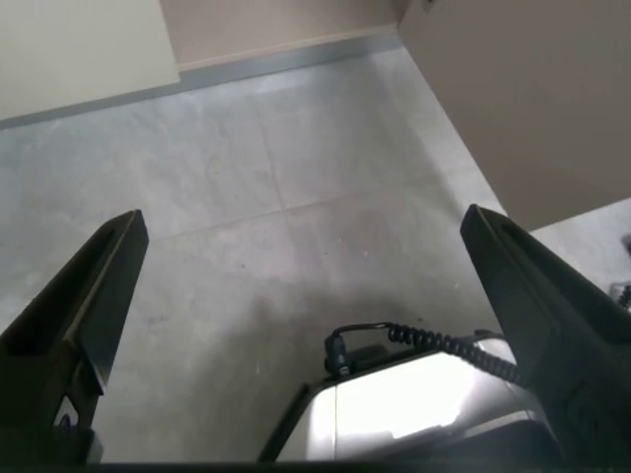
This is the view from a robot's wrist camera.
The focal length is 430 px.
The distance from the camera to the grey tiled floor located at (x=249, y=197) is 74.8 cm.
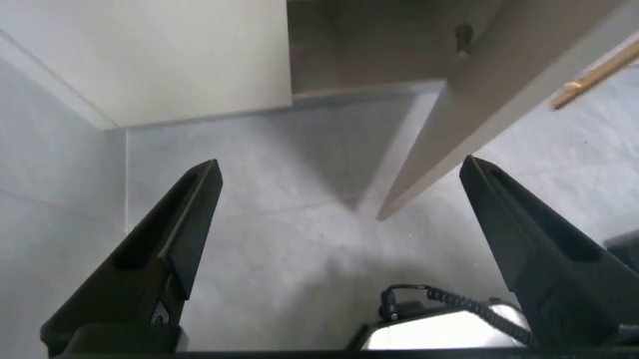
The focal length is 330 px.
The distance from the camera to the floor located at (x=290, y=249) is 76.4 cm.
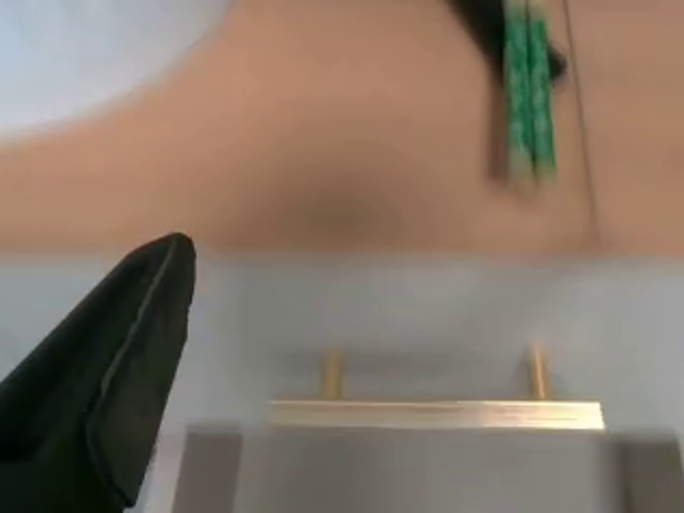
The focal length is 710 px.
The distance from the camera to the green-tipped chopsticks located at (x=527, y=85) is 20.4 cm.
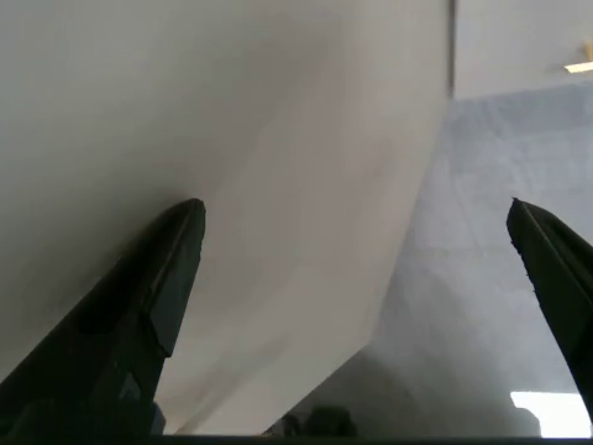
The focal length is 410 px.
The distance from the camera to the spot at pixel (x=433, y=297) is 67.9 cm.
